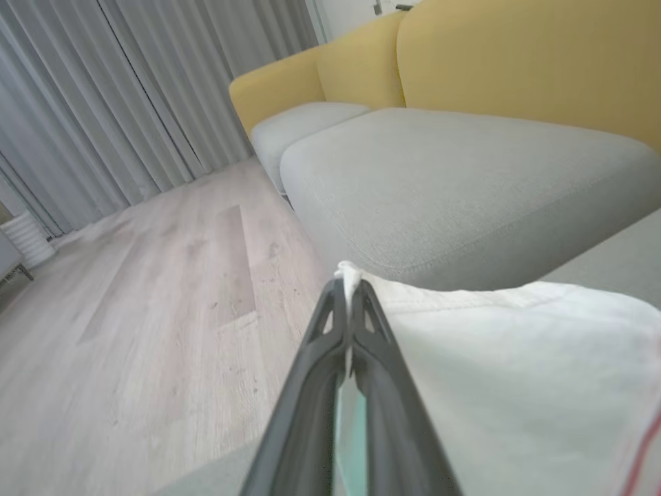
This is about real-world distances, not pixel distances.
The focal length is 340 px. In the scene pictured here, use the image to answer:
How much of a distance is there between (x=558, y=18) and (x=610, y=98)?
20.0 cm

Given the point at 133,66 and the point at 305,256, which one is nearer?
the point at 305,256

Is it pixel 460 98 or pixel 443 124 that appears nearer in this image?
pixel 443 124

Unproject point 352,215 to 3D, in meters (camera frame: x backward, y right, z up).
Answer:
(-0.646, 0.043, 0.061)

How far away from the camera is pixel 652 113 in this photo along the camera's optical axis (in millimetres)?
557

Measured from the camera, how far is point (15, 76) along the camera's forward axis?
8.738 ft

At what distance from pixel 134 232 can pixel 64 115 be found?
137.1 cm

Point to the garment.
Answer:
(526, 372)

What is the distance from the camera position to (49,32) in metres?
2.626

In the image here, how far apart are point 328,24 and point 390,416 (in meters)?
3.238

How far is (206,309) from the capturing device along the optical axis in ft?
3.971

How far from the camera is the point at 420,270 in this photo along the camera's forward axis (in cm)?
47.2

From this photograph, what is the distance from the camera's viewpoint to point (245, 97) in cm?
258.3

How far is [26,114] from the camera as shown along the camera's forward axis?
2.772 meters

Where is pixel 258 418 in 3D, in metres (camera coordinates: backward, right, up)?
(-0.744, -0.162, -0.384)

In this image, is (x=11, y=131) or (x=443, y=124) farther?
(x=11, y=131)

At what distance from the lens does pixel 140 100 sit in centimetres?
296.3

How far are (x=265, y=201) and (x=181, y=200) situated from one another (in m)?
1.087
